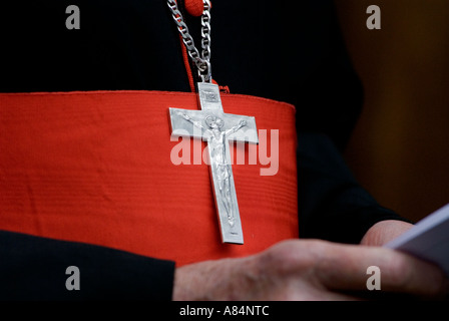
The photo places the figure of christ on cross at (217, 150) at a depth of 0.56 m.
The additional distance from the camera to the point at (236, 19), beyond the point at (134, 147), is 0.10 m.
The scene depth at the point at (263, 18) is 0.66 m.
The z-distance from the camera to the point at (325, 214) is 0.68 m.
